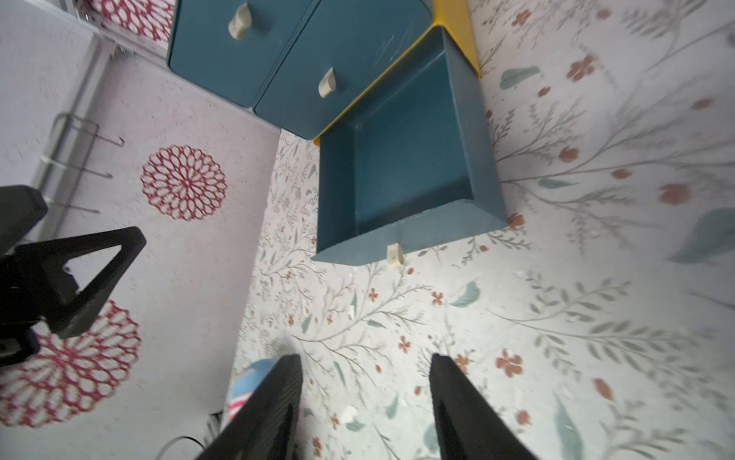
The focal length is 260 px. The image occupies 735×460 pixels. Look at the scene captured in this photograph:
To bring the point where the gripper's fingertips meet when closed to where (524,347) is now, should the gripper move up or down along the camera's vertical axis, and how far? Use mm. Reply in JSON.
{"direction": "down", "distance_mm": 27}

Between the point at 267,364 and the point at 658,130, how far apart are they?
447 mm

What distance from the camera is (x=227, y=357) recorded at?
2.136 feet

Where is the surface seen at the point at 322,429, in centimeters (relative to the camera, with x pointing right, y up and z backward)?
(-5.1, -22.7, -30.6)

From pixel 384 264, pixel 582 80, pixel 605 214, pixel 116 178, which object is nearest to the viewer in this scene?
pixel 605 214

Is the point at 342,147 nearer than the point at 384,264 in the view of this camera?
No

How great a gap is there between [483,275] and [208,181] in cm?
68.2

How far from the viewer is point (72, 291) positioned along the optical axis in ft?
0.645

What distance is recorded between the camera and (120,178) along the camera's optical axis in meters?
0.543

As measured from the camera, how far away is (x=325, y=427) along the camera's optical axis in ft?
0.993

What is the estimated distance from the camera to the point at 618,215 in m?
0.154

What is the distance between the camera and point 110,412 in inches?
20.08

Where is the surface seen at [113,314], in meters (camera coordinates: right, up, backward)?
(-0.513, -0.169, -0.523)

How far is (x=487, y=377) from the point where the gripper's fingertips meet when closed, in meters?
0.139

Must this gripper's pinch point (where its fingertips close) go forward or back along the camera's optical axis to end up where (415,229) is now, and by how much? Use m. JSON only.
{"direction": "forward", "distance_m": 0.105}

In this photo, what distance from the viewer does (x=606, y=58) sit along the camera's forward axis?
175 millimetres

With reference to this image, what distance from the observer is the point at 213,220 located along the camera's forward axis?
0.655m

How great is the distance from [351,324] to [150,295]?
522mm

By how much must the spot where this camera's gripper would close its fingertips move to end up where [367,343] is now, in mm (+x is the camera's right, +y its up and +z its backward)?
(2, -71, -188)

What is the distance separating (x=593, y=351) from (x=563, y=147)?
12.5cm

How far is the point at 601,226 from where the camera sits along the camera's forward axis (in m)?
0.158

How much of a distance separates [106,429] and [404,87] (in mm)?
794

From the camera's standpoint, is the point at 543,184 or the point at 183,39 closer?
the point at 543,184

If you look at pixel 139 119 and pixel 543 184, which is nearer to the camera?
pixel 543 184

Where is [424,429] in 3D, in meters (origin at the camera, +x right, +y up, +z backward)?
(0.050, -0.158, -0.214)

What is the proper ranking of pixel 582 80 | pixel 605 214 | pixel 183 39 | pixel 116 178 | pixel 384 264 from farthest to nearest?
pixel 116 178, pixel 384 264, pixel 183 39, pixel 582 80, pixel 605 214

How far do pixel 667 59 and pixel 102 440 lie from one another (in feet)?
2.995
